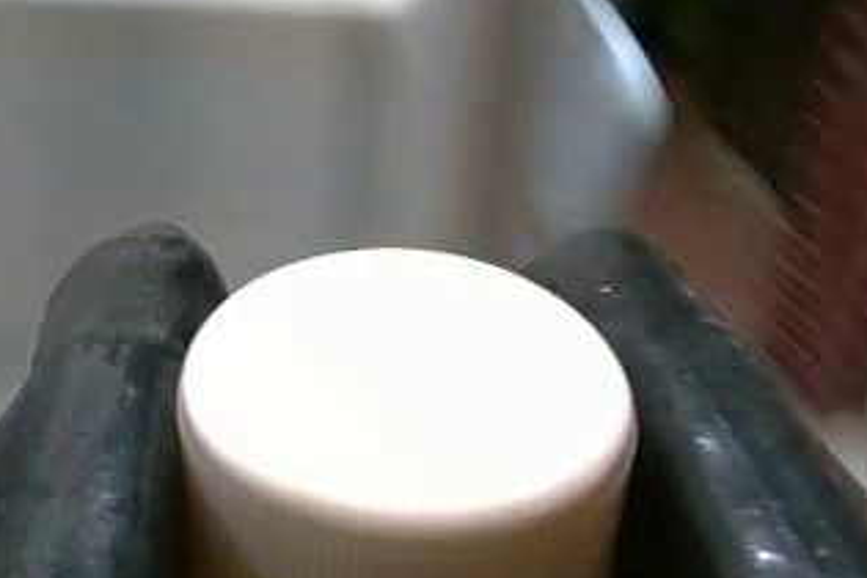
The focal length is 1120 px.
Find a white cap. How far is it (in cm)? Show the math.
Location: (411, 425)
Endpoints: (187, 469), (614, 522)
Span in the image = √((614 − 187)² + (522 − 469)²) = 430 px
Actual span ≈ 2.5 cm
Distance from the camera = focal length × actual span / span in the image = 1120 × 2.5 / 430 = 6.5 cm
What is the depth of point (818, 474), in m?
0.063
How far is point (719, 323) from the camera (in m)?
0.077
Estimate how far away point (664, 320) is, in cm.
7.6
